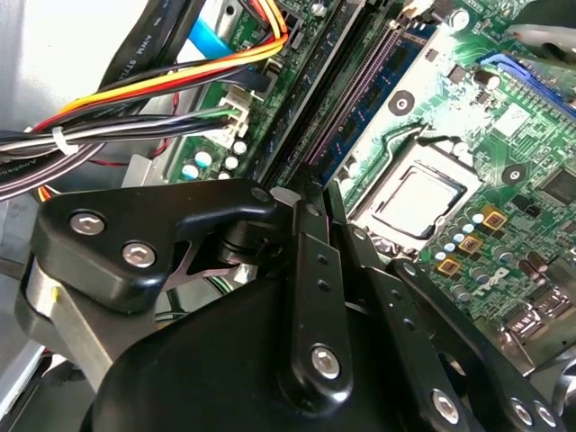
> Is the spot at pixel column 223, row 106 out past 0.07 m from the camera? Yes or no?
yes
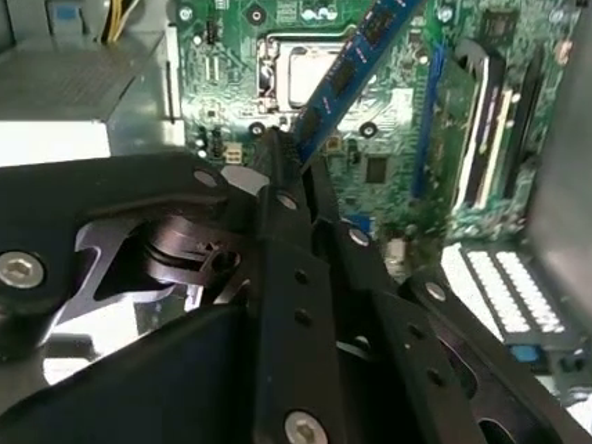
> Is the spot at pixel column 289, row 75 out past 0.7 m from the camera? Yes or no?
no
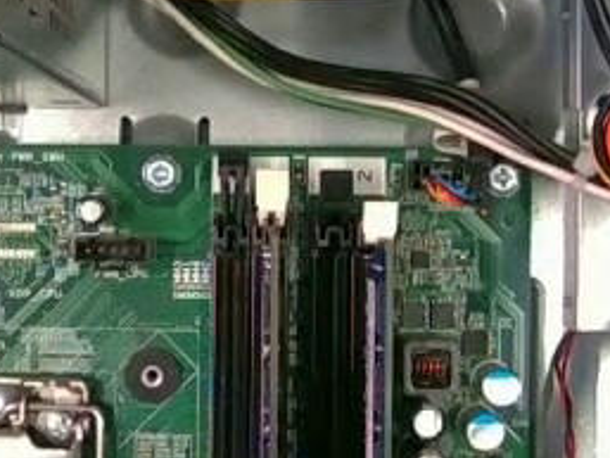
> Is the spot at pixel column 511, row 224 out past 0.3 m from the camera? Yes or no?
no
